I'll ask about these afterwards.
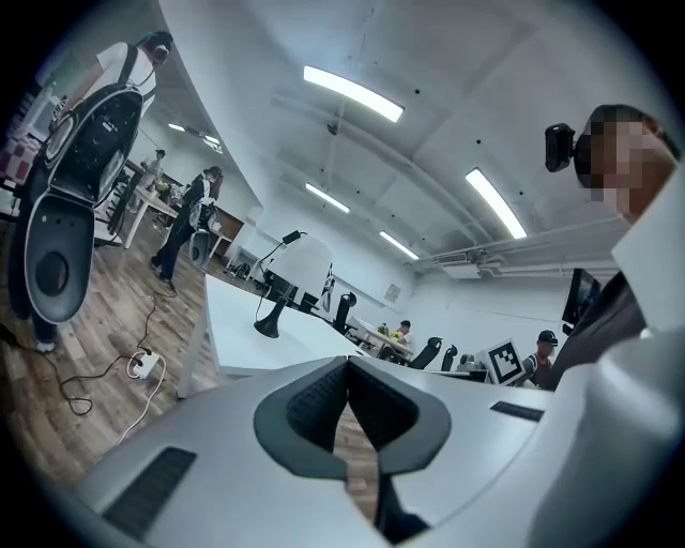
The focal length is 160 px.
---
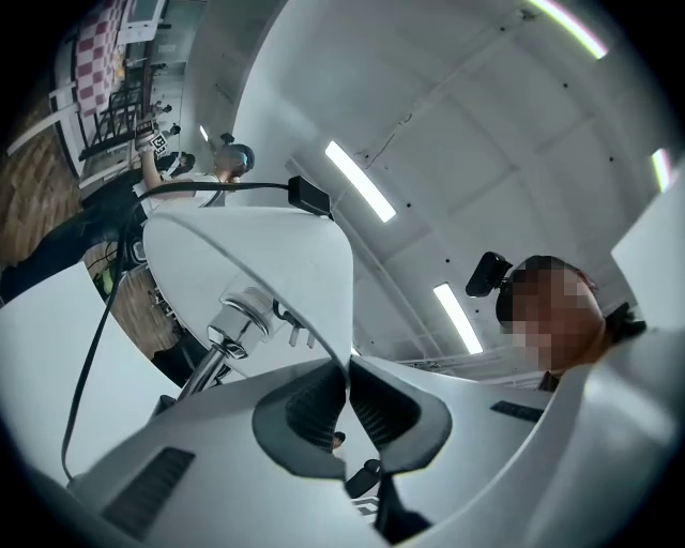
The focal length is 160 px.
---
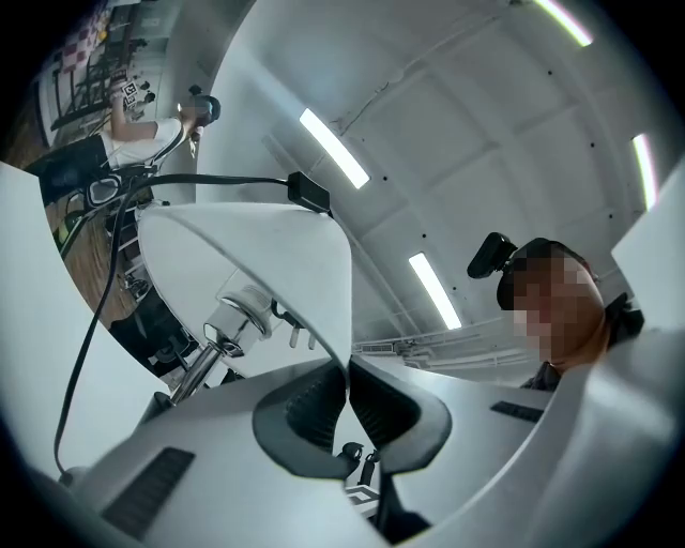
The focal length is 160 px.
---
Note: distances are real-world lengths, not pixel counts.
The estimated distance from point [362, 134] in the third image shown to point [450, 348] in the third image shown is 4.02 metres.
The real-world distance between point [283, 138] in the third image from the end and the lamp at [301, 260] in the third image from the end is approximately 4.43 metres.
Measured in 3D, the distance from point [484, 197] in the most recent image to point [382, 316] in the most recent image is 2.90 metres.
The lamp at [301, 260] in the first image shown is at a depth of 0.51 metres.
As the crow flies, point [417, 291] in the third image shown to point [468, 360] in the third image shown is 1.49 metres.
